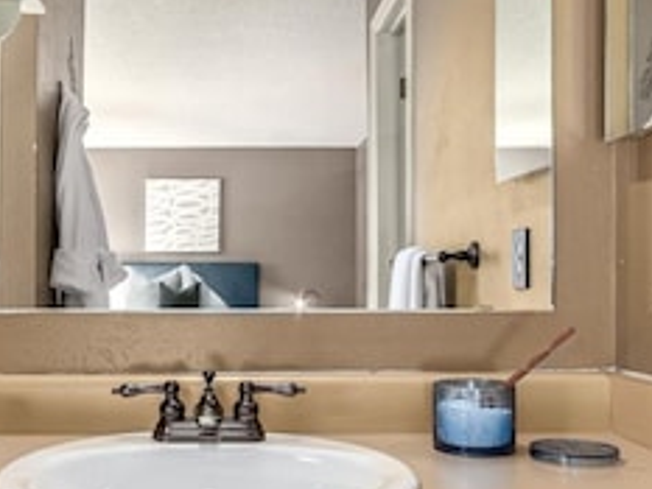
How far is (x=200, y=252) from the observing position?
1390 millimetres

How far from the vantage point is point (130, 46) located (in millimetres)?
1380

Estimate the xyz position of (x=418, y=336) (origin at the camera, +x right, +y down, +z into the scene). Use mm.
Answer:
(137, 143, 1415)

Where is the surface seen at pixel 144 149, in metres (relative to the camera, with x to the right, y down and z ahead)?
(-0.29, -0.15, 1.39)

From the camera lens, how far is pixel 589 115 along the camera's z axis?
1.44 m

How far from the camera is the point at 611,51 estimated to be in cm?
141

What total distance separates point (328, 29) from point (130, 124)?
35 centimetres

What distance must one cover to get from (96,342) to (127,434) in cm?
17

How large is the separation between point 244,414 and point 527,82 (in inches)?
26.6

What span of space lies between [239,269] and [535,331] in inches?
18.3

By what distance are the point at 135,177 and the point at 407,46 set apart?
1.56 ft

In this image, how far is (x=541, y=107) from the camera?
1.44 m

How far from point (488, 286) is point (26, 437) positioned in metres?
0.73

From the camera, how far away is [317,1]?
141 cm

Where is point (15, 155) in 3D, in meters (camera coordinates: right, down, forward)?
(-0.49, -0.14, 1.36)

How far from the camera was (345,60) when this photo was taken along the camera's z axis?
4.72 feet

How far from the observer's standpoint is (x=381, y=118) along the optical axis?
4.72 ft

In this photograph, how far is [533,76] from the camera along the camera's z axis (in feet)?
4.72
